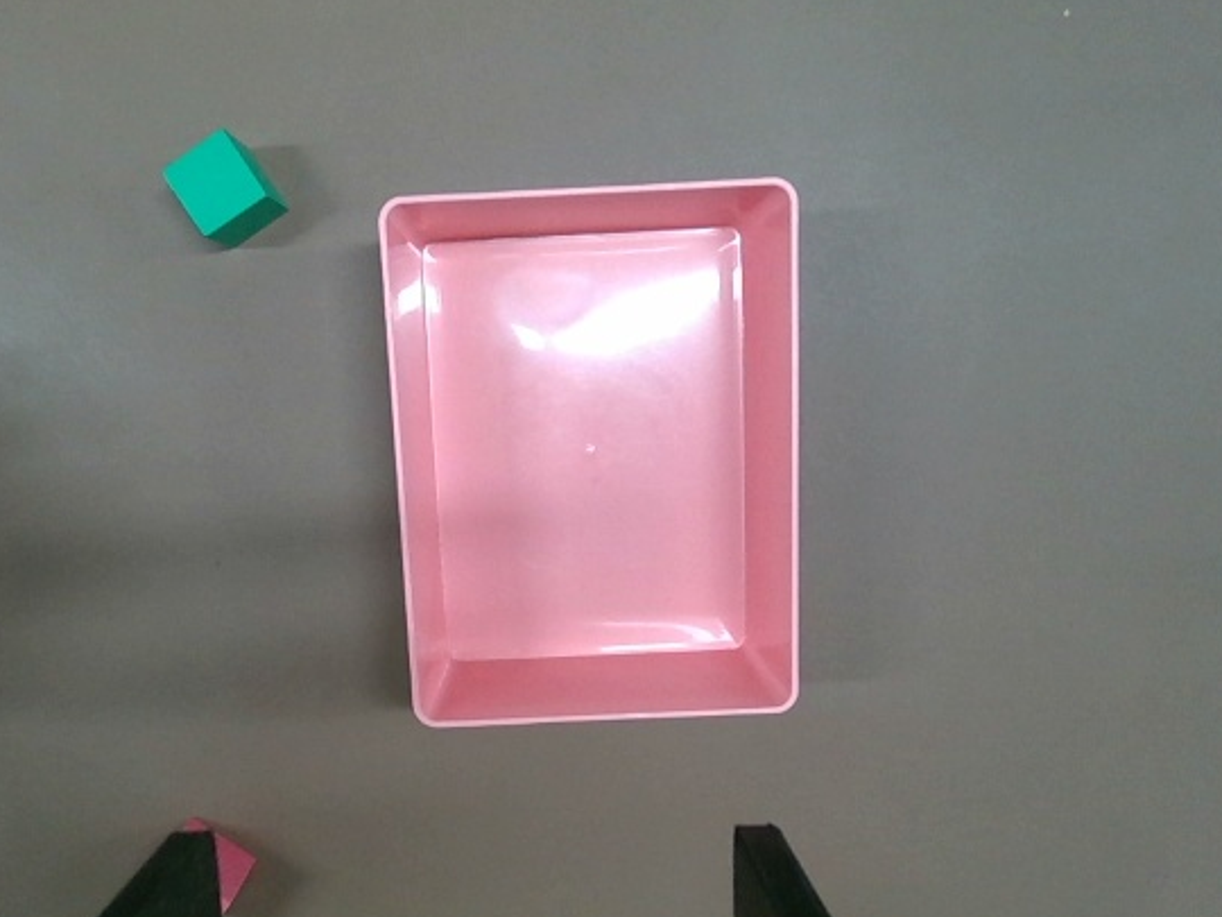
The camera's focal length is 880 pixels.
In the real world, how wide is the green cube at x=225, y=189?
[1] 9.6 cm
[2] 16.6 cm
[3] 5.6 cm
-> 3
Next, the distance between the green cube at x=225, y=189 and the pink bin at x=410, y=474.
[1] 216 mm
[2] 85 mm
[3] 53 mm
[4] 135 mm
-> 1
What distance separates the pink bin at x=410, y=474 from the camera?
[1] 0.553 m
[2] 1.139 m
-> 1
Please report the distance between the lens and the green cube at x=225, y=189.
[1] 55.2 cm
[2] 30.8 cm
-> 1
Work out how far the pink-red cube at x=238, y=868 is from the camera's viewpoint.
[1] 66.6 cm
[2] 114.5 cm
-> 1
